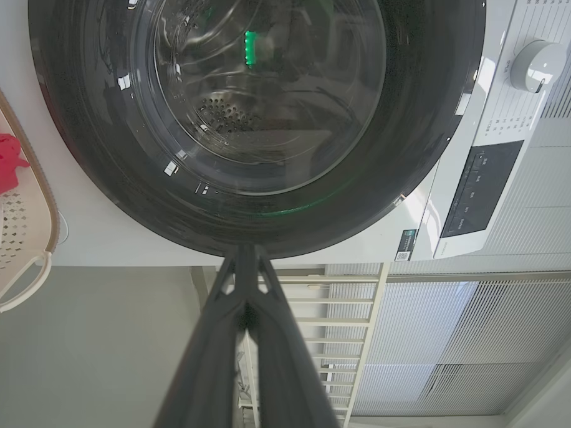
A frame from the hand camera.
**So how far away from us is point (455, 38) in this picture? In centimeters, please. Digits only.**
33.8

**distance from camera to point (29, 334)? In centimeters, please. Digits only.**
51.8

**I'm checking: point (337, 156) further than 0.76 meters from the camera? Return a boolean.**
False

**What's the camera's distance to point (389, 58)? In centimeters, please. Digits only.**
37.8

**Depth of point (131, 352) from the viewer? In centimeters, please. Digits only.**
95.9

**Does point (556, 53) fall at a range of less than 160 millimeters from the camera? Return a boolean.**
False

